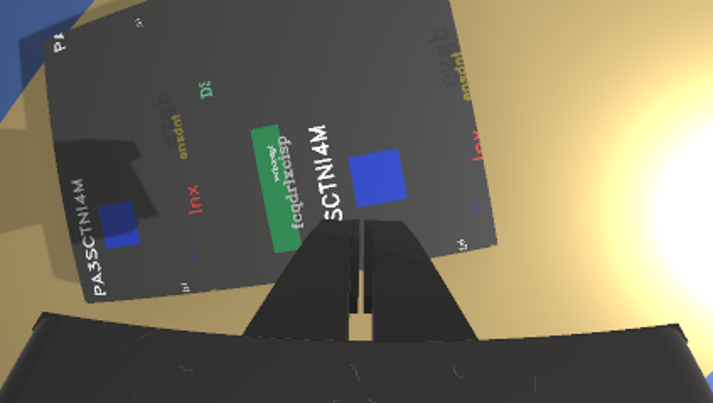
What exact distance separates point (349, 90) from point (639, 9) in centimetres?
14.7

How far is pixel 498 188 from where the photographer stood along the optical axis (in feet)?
0.74

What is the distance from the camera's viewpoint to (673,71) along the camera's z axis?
20.9 cm

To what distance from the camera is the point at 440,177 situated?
203 millimetres

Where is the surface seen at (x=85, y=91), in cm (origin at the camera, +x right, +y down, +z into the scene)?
(-13.2, -5.1, 22.0)

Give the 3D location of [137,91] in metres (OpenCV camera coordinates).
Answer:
(-0.101, -0.049, 0.216)

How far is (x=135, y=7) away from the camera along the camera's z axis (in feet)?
0.69

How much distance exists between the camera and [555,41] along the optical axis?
216 mm

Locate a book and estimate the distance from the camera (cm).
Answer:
(265, 120), 20.9 cm

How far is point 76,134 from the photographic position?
0.22m

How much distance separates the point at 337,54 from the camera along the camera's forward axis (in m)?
0.20

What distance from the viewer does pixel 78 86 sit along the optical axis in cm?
22.0
